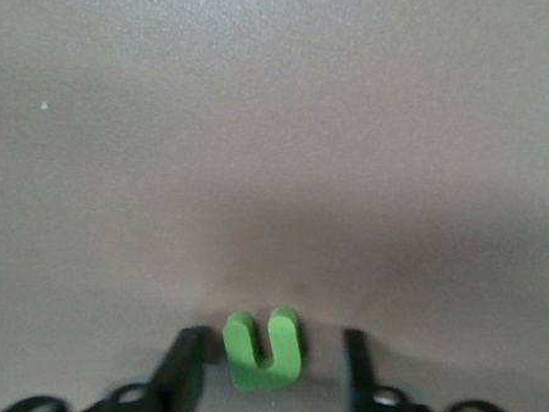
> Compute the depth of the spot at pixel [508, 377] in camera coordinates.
15 cm
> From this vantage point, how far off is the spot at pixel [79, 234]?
16 cm
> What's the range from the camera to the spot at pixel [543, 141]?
14 cm
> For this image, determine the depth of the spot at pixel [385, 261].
15 cm
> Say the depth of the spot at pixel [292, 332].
15 cm
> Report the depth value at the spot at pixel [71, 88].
15 cm
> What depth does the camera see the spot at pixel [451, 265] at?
15 cm
